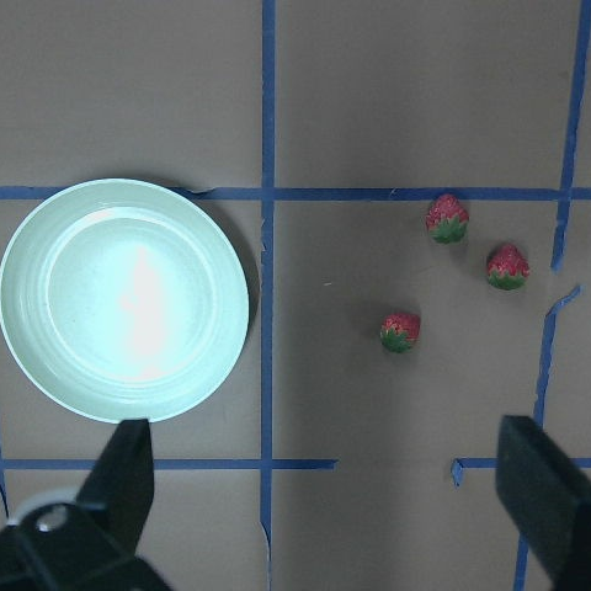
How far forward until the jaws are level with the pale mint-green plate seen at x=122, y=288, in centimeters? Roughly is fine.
Approx. 30 cm
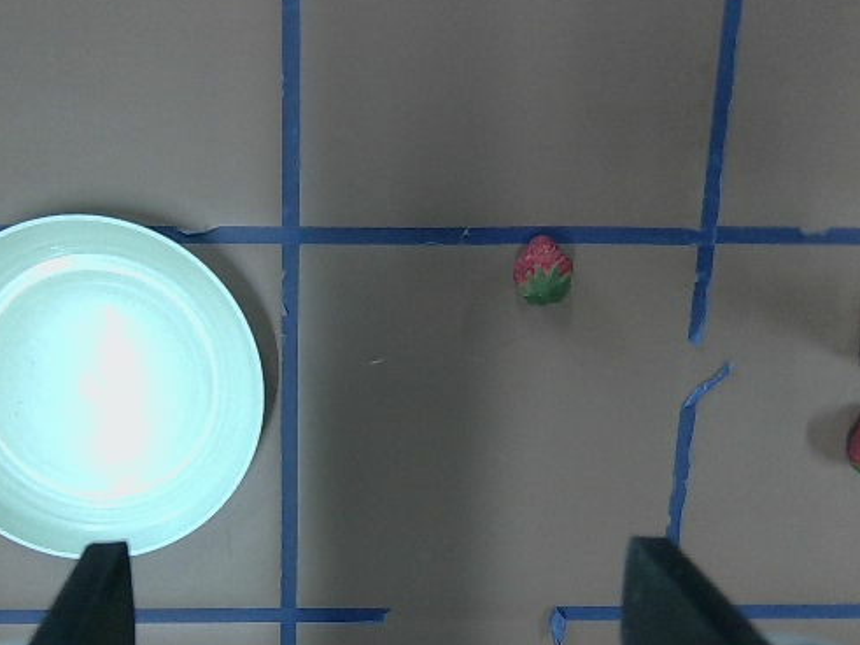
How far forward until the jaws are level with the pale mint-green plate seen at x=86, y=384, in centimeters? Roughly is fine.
Approx. 31 cm
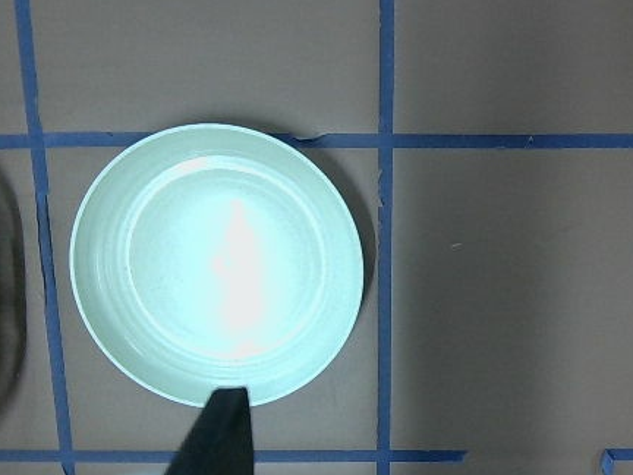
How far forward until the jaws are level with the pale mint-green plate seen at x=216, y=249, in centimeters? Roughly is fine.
Approx. 31 cm
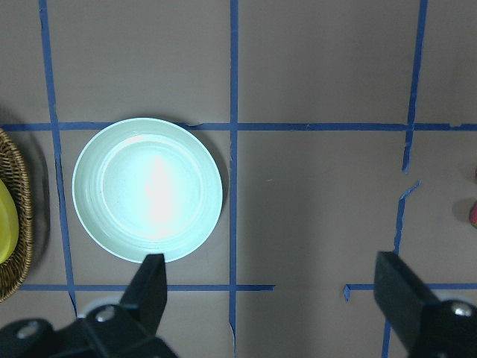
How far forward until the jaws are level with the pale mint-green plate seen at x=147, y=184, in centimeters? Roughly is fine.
Approx. 31 cm
